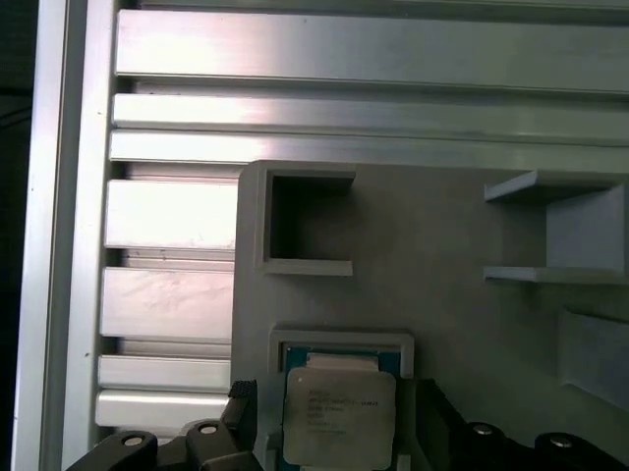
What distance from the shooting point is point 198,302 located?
17.5cm

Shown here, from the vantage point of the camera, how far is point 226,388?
173 mm

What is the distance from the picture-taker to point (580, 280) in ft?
0.422

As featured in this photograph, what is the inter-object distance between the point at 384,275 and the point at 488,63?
11.0cm

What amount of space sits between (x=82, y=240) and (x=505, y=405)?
0.659 feet

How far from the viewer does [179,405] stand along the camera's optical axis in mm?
173

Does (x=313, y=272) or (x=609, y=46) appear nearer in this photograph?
(x=313, y=272)

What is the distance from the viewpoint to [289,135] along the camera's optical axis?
0.178 meters

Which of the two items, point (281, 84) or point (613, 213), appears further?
point (281, 84)

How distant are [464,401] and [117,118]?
0.655ft

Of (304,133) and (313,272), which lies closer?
(313,272)

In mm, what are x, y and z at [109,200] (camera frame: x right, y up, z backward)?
(-92, 18, -177)

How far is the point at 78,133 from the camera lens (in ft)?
0.587

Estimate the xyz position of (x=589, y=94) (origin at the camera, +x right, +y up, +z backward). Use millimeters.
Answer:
(128, 67, -178)

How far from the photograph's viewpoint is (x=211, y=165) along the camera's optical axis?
0.179m

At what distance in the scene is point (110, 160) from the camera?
0.178 metres

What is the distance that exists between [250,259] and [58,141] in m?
0.105

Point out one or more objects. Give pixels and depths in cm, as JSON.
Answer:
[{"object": "cpu", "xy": [340, 414], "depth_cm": 15.1}]
